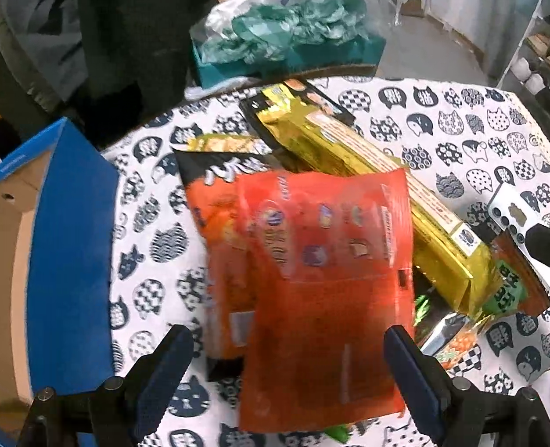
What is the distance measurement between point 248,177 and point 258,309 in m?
0.07

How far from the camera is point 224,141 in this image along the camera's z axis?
25.0cm

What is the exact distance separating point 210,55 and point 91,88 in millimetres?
307

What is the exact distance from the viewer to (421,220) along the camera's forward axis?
0.462 feet

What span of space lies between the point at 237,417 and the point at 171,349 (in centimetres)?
13.5

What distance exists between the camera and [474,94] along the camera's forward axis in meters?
0.29

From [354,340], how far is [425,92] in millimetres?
336

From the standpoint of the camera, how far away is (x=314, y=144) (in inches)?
7.51

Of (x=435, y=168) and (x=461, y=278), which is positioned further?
(x=435, y=168)

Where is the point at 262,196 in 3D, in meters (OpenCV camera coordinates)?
(-0.006, -0.014, 0.133)

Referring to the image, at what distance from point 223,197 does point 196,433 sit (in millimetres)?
187

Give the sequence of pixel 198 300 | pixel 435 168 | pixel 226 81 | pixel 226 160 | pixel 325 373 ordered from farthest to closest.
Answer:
pixel 226 81 > pixel 435 168 > pixel 198 300 > pixel 226 160 > pixel 325 373

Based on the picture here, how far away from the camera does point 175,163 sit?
26.6cm

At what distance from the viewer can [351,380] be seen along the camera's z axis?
0.12 m

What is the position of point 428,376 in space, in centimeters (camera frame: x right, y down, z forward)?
(4.9, 4.8, 6.5)

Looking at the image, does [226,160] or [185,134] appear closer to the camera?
[226,160]

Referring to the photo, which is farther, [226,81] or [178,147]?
[226,81]

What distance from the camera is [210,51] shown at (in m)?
0.36

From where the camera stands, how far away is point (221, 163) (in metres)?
0.17

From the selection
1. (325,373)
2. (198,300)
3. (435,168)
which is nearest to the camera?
(325,373)

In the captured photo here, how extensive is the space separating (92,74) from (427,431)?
0.68 m

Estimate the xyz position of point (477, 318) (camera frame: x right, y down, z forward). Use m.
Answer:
(0.146, 0.064, 0.145)

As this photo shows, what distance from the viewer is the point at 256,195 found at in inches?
5.26
